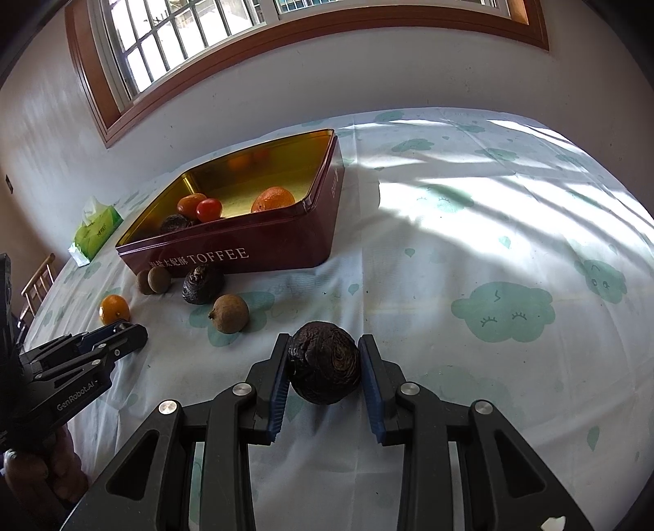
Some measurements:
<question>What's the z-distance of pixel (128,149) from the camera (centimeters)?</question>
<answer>64.3 centimeters.</answer>
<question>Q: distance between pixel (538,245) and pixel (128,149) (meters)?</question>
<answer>1.140 meters.</answer>
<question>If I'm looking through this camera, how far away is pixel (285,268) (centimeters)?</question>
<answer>18.5 centimeters.</answer>
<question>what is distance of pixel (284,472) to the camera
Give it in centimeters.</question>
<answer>9.2 centimeters.</answer>
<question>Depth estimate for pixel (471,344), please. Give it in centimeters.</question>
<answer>11.3 centimeters.</answer>
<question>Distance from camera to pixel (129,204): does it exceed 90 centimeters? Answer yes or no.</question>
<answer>No.</answer>
